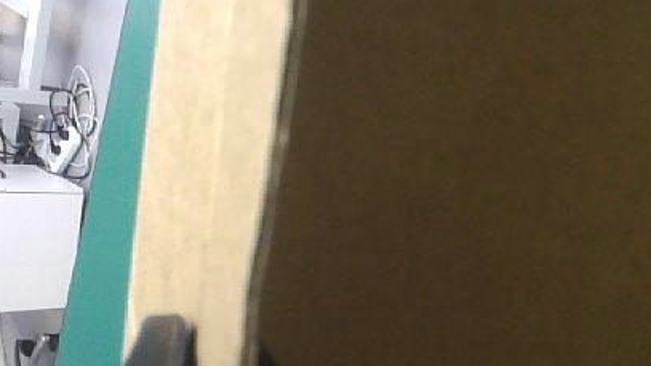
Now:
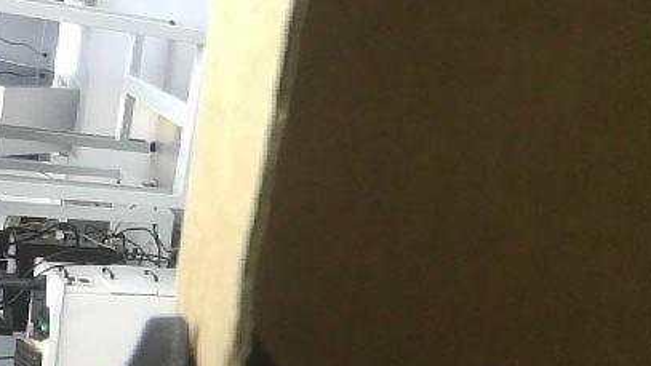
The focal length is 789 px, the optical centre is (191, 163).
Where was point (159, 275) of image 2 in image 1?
[6, 172]
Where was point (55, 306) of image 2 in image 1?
out of view
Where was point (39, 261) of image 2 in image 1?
out of view
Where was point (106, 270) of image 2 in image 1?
out of view
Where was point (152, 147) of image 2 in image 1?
out of view
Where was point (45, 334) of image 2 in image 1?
out of view
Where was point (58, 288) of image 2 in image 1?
out of view
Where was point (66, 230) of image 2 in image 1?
out of view
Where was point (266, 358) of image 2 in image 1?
on the gripper
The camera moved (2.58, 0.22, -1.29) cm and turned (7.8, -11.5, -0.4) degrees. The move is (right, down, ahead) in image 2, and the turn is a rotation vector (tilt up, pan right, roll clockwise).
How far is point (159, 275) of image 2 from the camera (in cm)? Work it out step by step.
Same point in image 1: (6, 172)
Lens distortion: small
With the camera's turn undone = (6, 172) rotated by (-7.8, 11.5, 0.4) degrees = (166, 278)
Parallax in x = 166 − 159 = 7 px, too small to triangulate
Estimated depth ≈ 280.8 cm
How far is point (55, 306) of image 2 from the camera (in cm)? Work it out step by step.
Same point in image 1: out of view, so can't triangulate
Estimated depth ≈ 254.1 cm
